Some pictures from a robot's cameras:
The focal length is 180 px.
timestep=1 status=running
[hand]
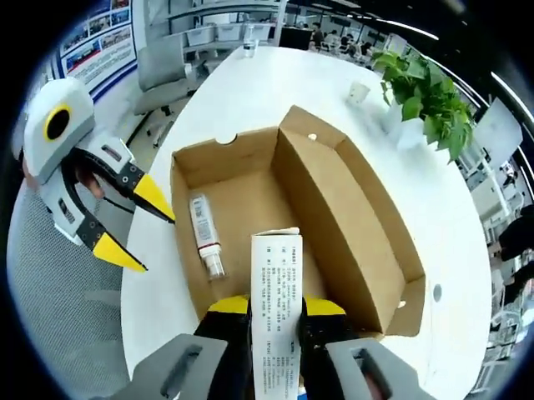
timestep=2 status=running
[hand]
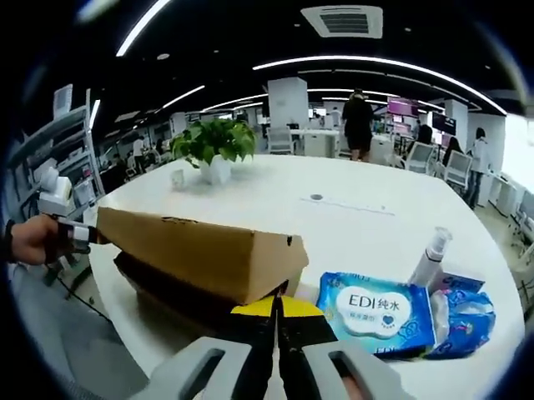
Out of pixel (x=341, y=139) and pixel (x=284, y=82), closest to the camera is pixel (x=341, y=139).
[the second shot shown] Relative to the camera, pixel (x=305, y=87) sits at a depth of 186 inches.
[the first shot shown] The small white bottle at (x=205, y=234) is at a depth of 8 inches.
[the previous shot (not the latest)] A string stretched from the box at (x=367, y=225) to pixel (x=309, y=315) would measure 7 inches.
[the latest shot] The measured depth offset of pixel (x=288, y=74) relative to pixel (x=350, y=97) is 88 inches.
